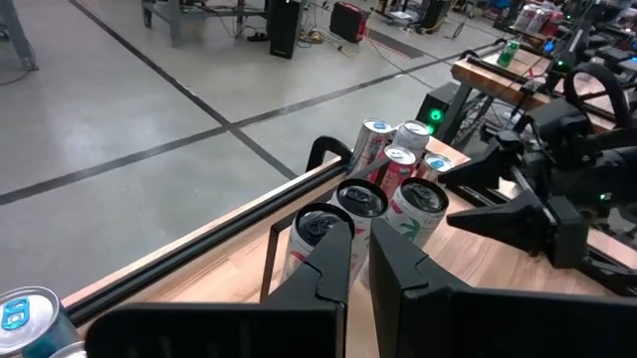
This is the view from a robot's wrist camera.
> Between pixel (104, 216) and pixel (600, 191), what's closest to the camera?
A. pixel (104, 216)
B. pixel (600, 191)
B. pixel (600, 191)
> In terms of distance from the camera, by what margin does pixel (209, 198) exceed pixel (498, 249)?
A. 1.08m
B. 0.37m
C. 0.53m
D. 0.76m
A. 1.08m
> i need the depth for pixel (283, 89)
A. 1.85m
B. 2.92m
B. 2.92m
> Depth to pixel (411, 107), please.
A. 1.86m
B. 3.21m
B. 3.21m
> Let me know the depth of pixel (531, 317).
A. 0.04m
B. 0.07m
A. 0.04m
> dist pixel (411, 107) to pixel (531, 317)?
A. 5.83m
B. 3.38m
B. 3.38m
